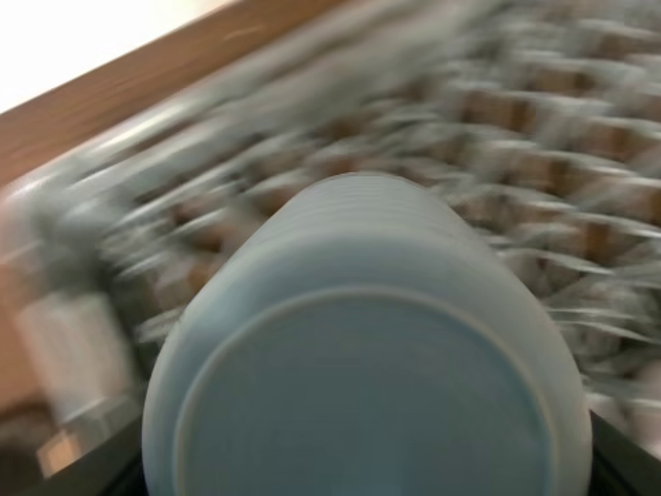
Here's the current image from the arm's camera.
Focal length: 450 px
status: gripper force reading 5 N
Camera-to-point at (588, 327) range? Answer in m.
0.304
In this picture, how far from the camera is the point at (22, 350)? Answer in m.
0.355
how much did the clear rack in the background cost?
there's no way to tell its price from this photo.
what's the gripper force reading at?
5 N
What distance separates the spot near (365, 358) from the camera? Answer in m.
0.069
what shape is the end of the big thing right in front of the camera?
round
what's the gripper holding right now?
a smooth grey-blue object
